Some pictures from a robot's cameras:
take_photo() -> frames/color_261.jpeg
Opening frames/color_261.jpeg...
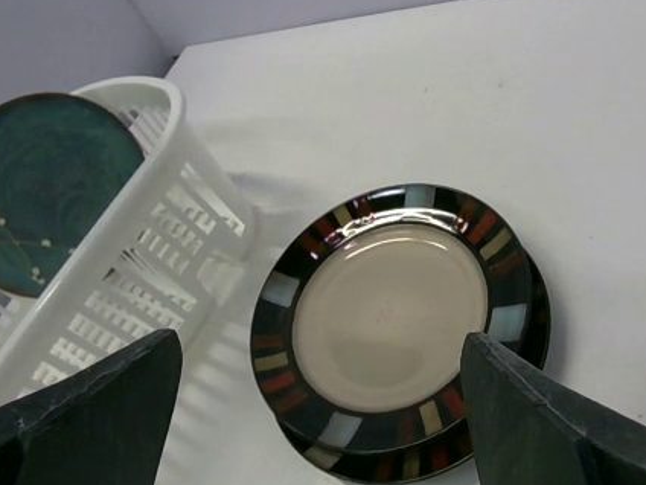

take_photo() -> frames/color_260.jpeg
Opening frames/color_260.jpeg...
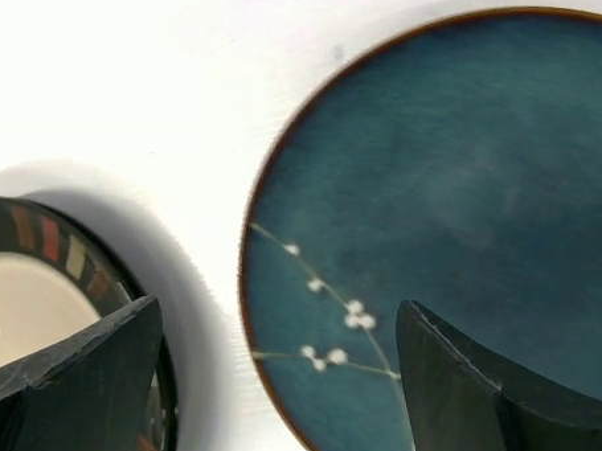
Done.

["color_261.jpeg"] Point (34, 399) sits 9.9 centimetres from the camera.
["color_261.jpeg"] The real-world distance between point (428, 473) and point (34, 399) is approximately 31.8 centimetres.
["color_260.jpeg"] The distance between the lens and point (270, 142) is 27.1 centimetres.
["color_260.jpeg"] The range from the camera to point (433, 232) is 23.6 centimetres.
